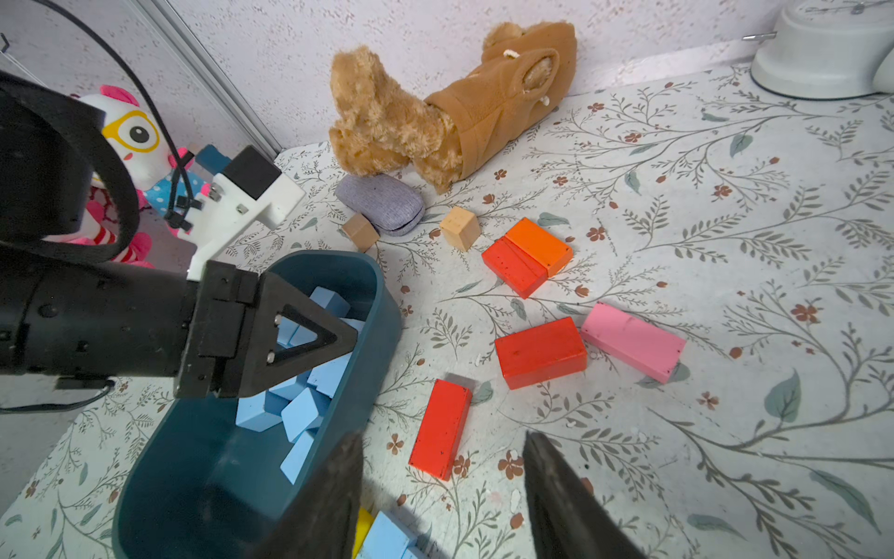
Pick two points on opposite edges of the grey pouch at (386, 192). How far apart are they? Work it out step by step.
Actual span: about 5.8 cm
Edge pixels: (367, 217), (397, 179)
Span in the image = sqrt((397 - 367)^2 + (217 - 179)^2) = 48 px
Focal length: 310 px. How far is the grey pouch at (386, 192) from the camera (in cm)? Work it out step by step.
Depth = focal length * actual span / span in the image = 310 * 5.8 / 48 = 37.5 cm
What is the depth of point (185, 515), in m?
0.260
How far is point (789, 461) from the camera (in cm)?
17.4
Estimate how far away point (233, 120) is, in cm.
64.1
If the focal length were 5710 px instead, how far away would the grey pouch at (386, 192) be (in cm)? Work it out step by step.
Depth = focal length * actual span / span in the image = 5710 * 5.8 / 48 = 690.0 cm
